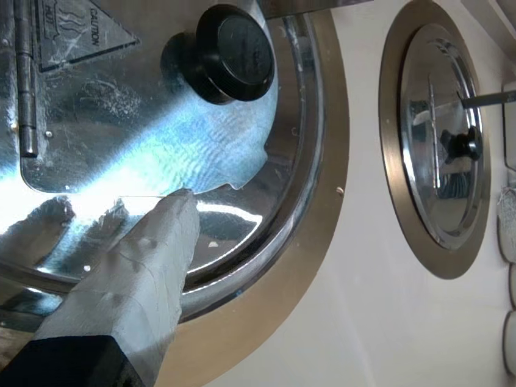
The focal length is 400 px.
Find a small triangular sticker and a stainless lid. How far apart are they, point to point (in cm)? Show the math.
Small triangular sticker: at (80, 33), depth ≈ 15.2 cm
Stainless lid: at (139, 141), depth ≈ 16.9 cm
Difference across the image ≈ 4.1 cm
Depth difference = 16.9 - 15.2 = 1.7 cm
Total distance = sqrt(difference across the image^2 + depth difference^2) = sqrt(4.1^2 + 1.7^2) = 4.4 cm
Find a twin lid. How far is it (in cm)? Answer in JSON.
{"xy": [434, 141], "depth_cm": 41.5}
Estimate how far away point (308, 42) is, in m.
0.25
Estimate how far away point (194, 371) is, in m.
0.18
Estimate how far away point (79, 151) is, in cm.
15.0
